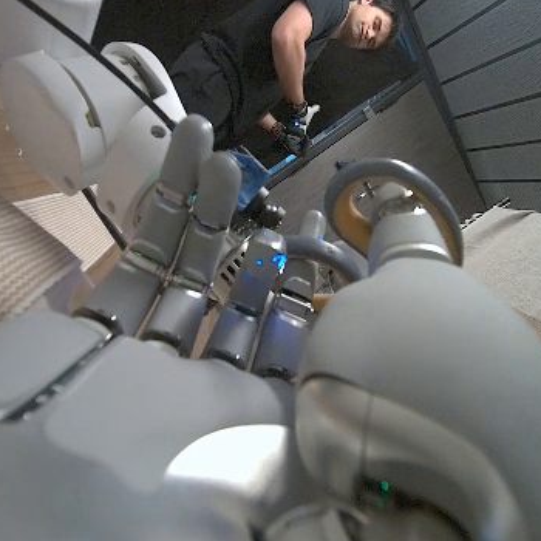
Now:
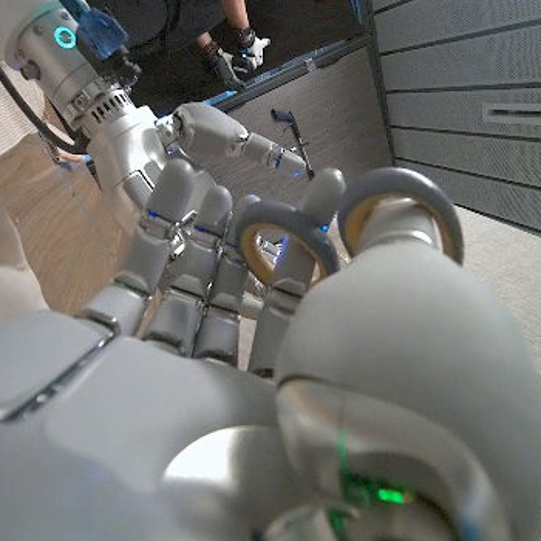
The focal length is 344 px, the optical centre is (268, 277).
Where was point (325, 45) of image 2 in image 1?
[381, 90]
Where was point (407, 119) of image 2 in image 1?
[482, 140]
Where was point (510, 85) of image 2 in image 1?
out of view
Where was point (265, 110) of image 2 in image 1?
[329, 164]
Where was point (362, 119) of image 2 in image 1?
[431, 151]
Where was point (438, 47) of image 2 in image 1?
[507, 59]
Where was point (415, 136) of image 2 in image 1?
[495, 155]
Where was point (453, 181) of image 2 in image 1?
out of view
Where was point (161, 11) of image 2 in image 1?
[224, 100]
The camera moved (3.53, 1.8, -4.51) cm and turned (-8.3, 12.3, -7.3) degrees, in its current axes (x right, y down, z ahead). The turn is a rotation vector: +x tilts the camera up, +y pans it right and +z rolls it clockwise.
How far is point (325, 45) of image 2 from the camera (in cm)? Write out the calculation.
In image 1: (381, 90)
Lens distortion: small, but non-square pixels can throw off triangulation
Depth ≈ 195.4 cm
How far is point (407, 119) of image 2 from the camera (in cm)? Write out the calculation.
In image 1: (482, 140)
Lens distortion: small, but non-square pixels can throw off triangulation
Depth ≈ 207.4 cm
